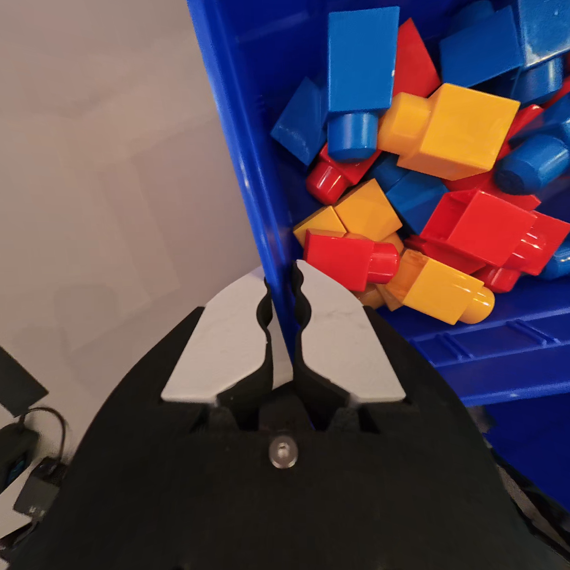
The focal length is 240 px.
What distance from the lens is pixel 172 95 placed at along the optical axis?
174 mm

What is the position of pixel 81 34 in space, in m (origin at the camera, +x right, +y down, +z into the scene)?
(-0.140, -0.172, 0.164)

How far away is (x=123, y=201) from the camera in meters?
0.20

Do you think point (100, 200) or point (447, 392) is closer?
point (447, 392)

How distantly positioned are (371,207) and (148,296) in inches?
8.11

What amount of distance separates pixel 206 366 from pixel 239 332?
1.6cm

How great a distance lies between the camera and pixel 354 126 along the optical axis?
12.2 centimetres

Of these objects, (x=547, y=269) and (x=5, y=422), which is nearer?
(x=547, y=269)

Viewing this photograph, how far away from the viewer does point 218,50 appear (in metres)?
0.09

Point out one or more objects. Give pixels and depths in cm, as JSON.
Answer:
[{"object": "block bin", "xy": [246, 154], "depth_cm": 9.7}]

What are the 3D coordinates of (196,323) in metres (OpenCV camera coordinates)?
(-0.032, 0.014, 0.086)

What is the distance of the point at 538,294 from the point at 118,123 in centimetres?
33.3

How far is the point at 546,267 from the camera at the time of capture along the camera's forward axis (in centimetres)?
16.6

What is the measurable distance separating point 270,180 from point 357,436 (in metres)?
0.12

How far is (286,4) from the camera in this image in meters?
0.11

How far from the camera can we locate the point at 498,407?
9.63 inches

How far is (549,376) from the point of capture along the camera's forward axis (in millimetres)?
120

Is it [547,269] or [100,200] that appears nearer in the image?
[547,269]
